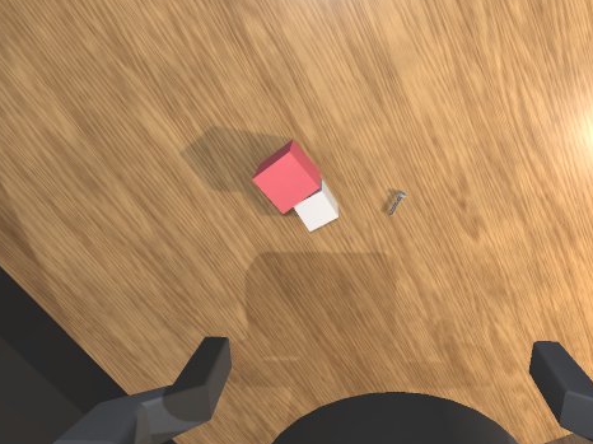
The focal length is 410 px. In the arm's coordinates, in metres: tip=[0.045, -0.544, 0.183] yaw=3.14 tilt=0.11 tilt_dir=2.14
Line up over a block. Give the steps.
Block: at (288, 177)
Spot straight below the gripper: (346, 147)
Error right in the picture ~ -0.053 m
Error up in the picture ~ -0.014 m
Picture right, in the arm's axes = (cos(yaw), sin(yaw)) = (cos(3.14), sin(3.14)) = (-1.000, 0.002)
Picture up, in the arm's axes = (-sin(yaw), cos(yaw)) = (-0.002, -1.000)
Move = error right * picture right + error up * picture up = -0.053 * (-1.000, 0.002) + (-0.014) * (-0.002, -1.000) = (0.053, 0.014) m
New position = tip + move = (0.045, -0.544) + (0.053, 0.014) = (0.098, -0.530) m
Distance to move = sqrt(0.053**2 + 0.014**2) = 0.055 m
Lined up to begin with (within 0.02 m)? 0.055 >= 0.02, so no
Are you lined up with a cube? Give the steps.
Cube: at (317, 208)
Spot straight below the gripper: (346, 147)
Error right in the picture ~ -0.028 m
Error up in the picture ~ -0.049 m
Picture right, in the arm's axes = (cos(yaw), sin(yaw)) = (cos(3.14), sin(3.14)) = (-1.000, 0.002)
Picture up, in the arm's axes = (-sin(yaw), cos(yaw)) = (-0.002, -1.000)
Move = error right * picture right + error up * picture up = -0.028 * (-1.000, 0.002) + (-0.049) * (-0.002, -1.000) = (0.028, 0.049) m
New position = tip + move = (0.045, -0.544) + (0.028, 0.049) = (0.073, -0.495) m
Distance to move = sqrt(0.028**2 + 0.049**2) = 0.056 m
Lined up (within 0.02 m)? 0.056 >= 0.02, so no
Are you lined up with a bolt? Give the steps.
Bolt: at (398, 199)
Spot straight below the gripper: (346, 147)
Error right in the picture ~ 0.053 m
Error up in the picture ~ -0.053 m
Picture right, in the arm's axes = (cos(yaw), sin(yaw)) = (cos(3.14), sin(3.14)) = (-1.000, 0.002)
Picture up, in the arm's axes = (-sin(yaw), cos(yaw)) = (-0.002, -1.000)
Move = error right * picture right + error up * picture up = 0.053 * (-1.000, 0.002) + (-0.053) * (-0.002, -1.000) = (-0.053, 0.053) m
New position = tip + move = (0.045, -0.544) + (-0.053, 0.053) = (-0.008, -0.491) m
Distance to move = sqrt((-0.053)**2 + 0.053**2) = 0.075 m
Lined up (within 0.02 m)? 0.075 >= 0.02, so no
